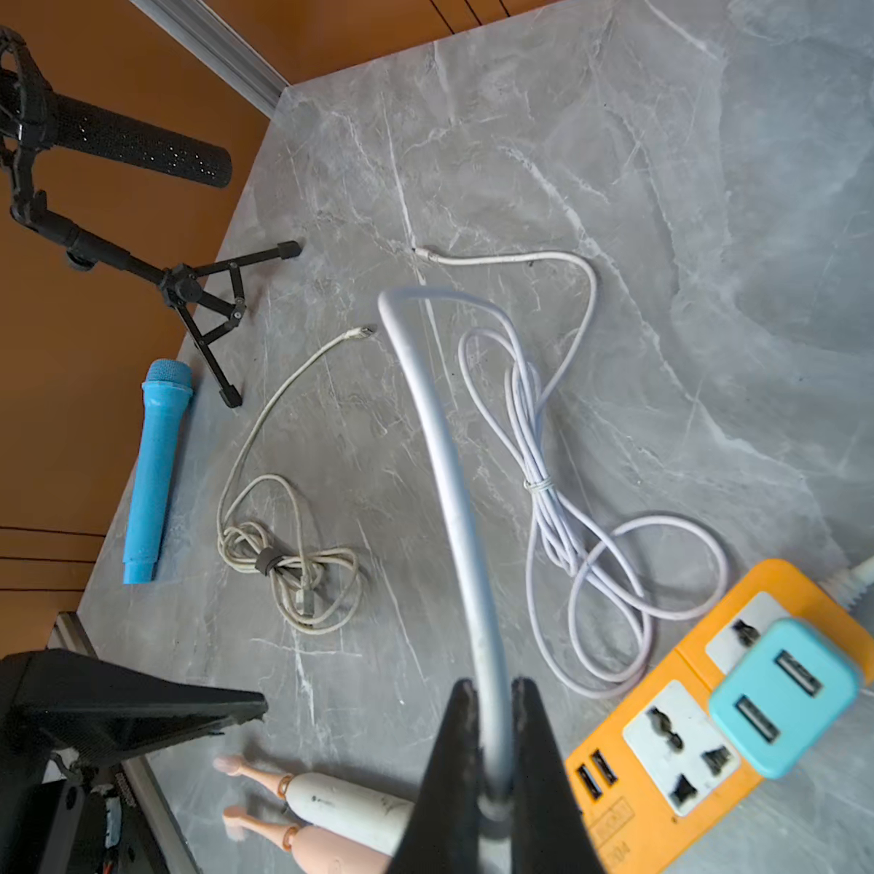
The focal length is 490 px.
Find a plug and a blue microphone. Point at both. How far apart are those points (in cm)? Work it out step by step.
Plug: at (789, 687), depth ≈ 14.7 cm
Blue microphone: at (167, 390), depth ≈ 55.6 cm
Offset across the image ≈ 47.4 cm
Depth offset = 55.6 − 14.7 = 40.9 cm
Total distance = √(offset across the image² + depth offset²) = √(47.4² + 40.9²) = 62.6 cm
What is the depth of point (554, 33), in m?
0.40
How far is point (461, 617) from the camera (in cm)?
30.4
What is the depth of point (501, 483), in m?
0.31
